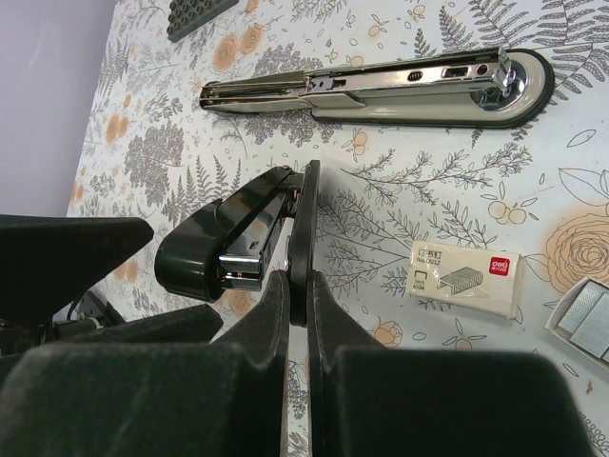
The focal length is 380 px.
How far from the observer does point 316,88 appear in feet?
0.85

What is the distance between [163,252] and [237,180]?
0.696 ft

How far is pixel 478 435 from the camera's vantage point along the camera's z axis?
0.03 m

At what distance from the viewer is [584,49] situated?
182 mm

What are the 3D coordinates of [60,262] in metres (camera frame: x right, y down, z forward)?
(-0.114, 0.014, 0.173)

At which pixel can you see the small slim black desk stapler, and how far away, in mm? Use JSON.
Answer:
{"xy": [224, 238], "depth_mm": 152}

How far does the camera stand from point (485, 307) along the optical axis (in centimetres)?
18.2

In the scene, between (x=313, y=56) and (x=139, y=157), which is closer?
(x=313, y=56)

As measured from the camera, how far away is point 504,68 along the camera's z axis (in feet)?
0.59

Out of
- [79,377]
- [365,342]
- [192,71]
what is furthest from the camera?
[192,71]

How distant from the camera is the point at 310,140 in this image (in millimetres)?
294

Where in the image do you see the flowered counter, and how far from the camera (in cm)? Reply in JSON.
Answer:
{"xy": [400, 190], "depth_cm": 23.9}

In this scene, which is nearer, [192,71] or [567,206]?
[567,206]

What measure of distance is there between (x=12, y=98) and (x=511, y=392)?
779mm

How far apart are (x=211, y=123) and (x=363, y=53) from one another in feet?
0.60

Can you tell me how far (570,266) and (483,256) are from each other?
38 millimetres

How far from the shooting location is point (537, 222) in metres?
0.19

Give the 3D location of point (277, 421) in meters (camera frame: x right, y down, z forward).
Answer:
(-0.004, 0.030, 0.059)

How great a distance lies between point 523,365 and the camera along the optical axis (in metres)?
0.03
